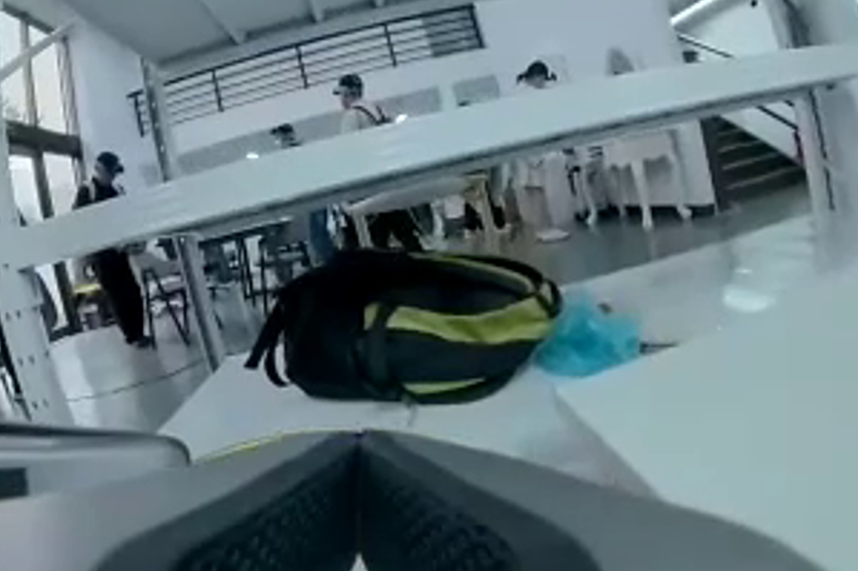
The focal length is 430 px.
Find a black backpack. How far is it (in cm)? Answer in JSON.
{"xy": [368, 328], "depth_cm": 61.5}
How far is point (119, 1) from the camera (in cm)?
68.0
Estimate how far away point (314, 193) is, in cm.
46.2
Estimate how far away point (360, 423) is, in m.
0.599
